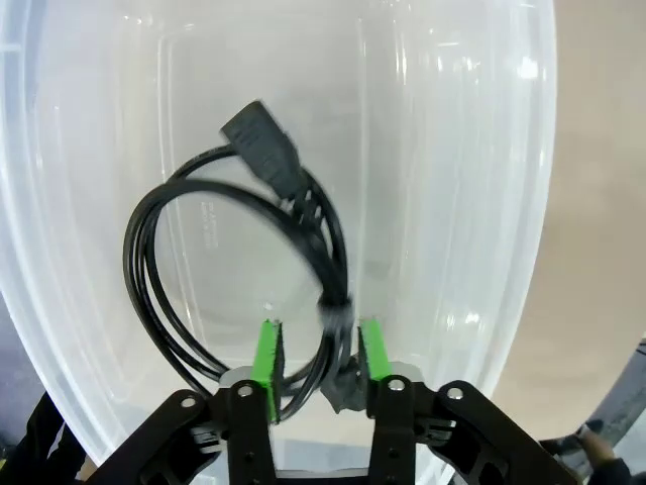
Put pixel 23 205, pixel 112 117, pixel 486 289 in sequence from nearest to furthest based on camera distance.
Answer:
pixel 23 205
pixel 112 117
pixel 486 289

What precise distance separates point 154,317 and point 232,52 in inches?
6.36

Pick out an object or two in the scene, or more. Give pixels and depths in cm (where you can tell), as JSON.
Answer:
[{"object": "black cable coil", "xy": [264, 152]}, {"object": "bin", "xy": [485, 202], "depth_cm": 22.6}]

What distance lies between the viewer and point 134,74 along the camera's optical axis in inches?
6.66

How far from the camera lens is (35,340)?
0.437ft

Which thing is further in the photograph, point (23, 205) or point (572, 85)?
point (572, 85)

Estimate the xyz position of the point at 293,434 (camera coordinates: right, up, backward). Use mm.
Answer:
(-26, -173, -313)

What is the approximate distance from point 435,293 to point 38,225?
0.811 ft

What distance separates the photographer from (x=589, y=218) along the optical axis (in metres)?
0.231

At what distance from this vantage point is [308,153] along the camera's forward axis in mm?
202

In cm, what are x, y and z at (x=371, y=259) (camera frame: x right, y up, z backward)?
(3.3, -0.6, -23.7)

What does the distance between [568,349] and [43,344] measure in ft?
1.319

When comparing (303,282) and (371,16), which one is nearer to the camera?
(371,16)

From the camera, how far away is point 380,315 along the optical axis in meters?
0.257

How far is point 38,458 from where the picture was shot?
2.634 feet

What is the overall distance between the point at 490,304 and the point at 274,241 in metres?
0.169

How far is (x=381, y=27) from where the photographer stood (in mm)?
175

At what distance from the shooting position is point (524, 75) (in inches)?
7.48
